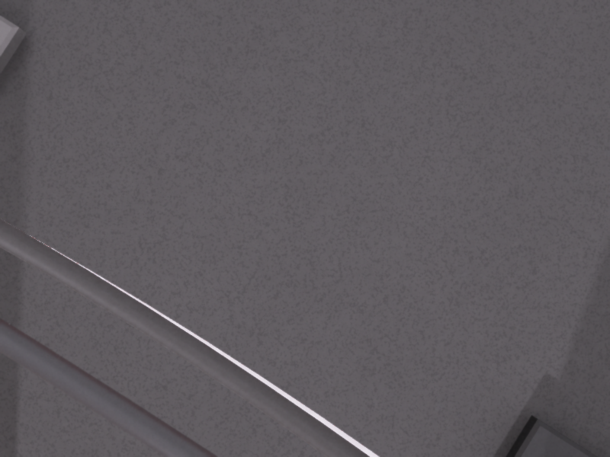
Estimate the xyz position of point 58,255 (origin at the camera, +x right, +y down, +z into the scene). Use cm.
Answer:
(-7.6, 0.8, 25.9)

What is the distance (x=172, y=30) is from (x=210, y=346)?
0.679 ft

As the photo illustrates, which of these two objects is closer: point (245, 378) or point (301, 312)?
point (245, 378)

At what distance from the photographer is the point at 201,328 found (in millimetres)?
415

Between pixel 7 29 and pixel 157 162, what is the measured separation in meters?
0.095

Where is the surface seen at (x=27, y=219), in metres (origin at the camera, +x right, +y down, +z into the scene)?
(-0.138, -0.004, 0.417)

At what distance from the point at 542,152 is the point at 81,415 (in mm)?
262

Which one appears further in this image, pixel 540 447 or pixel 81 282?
pixel 540 447

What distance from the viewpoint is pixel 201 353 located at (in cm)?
26.0

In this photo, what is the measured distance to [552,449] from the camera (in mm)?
398

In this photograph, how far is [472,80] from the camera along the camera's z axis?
420mm

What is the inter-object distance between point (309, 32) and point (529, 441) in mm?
225

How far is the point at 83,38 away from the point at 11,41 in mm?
34

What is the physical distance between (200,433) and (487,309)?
154 millimetres

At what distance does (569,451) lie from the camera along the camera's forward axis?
0.398m

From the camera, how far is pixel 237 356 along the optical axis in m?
0.415

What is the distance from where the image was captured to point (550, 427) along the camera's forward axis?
0.400 meters

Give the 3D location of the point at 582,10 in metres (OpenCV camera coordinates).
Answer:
(0.138, -0.109, 0.421)

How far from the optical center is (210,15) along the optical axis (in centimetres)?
42.1

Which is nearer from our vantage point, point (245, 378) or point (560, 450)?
point (245, 378)

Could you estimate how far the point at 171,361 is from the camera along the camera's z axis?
414 mm
